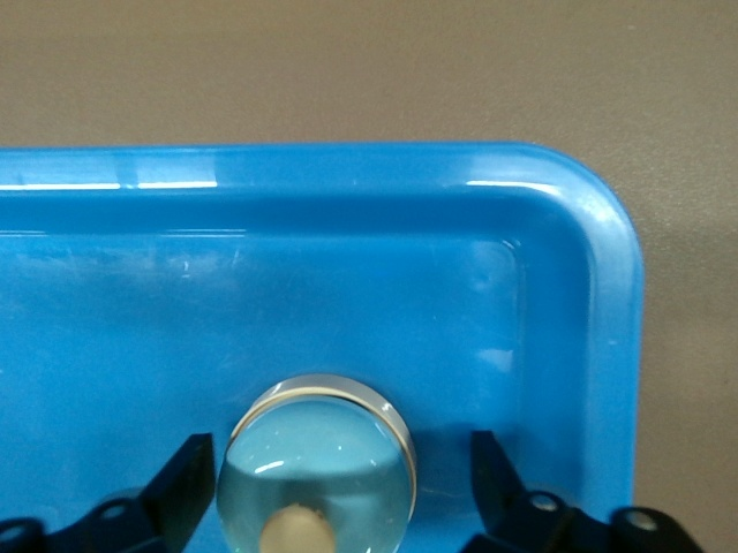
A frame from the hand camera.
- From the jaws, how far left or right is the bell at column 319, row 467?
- 0.4 centimeters to the left
